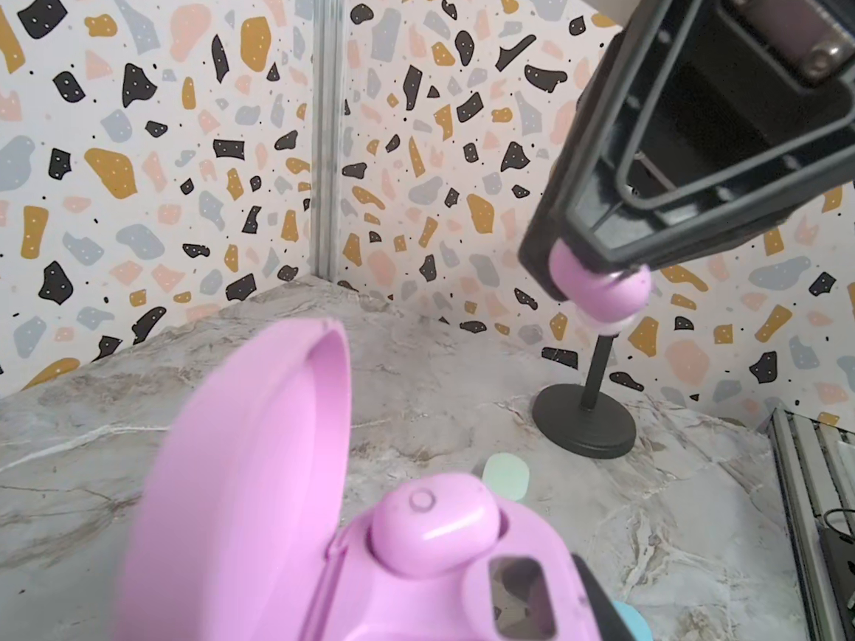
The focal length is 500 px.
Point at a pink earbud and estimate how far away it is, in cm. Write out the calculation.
Pixel: (439, 518)
Opposite edges: (372, 547), (495, 500)
Size in the image = √((495 − 372)² + (547 − 500)²) = 132 px
Physical size ≈ 2.1 cm
Depth = focal length × physical size ÷ size in the image = 500 × 2.1 ÷ 132 = 8.0 cm
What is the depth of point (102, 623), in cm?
31.0
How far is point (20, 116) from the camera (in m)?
0.458
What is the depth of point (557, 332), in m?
0.767
